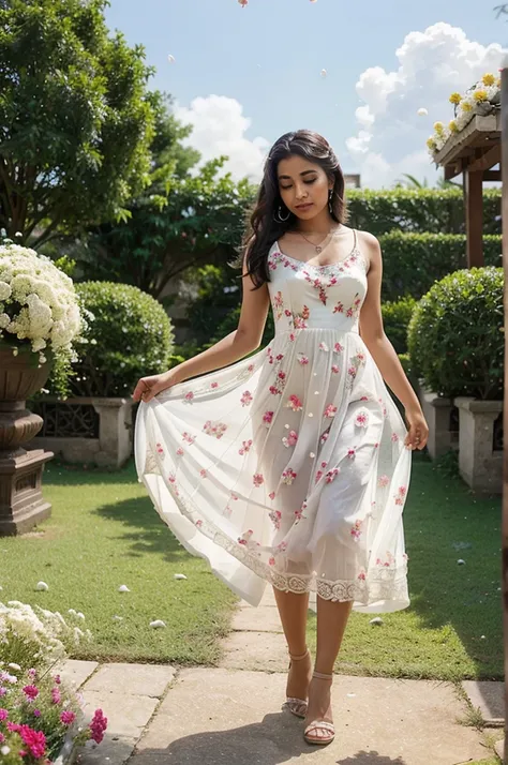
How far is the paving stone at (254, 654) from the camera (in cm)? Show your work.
Edge pixels: (222, 649), (287, 654)
Actual size ≈ 27.5 cm
Size in the image = sqrt((287 - 222)^2 + (654 - 649)^2) = 65 px
Focal length ≈ 870 px
Distance = focal length * actual size / size in the image = 870 * 27.5 / 65 = 368.1 cm
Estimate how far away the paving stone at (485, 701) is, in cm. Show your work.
Edge pixels: (488, 680), (488, 726)
Actual size ≈ 16.3 cm
Size in the image = 726 - 680 = 46 px
Distance = focal length * actual size / size in the image = 870 * 16.3 / 46 = 308.3 cm
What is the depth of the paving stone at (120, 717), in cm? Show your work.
Edge pixels: (81, 695), (159, 703)
Actual size ≈ 26.5 cm
Size in the image = sqrt((159 - 81)^2 + (703 - 695)^2) = 78 px
Distance = focal length * actual size / size in the image = 870 * 26.5 / 78 = 295.6 cm
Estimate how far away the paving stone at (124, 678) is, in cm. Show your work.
Edge pixels: (93, 675), (170, 683)
Actual size ≈ 29.0 cm
Size in the image = sqrt((170 - 93)^2 + (683 - 675)^2) = 77 px
Distance = focal length * actual size / size in the image = 870 * 29.0 / 77 = 327.7 cm
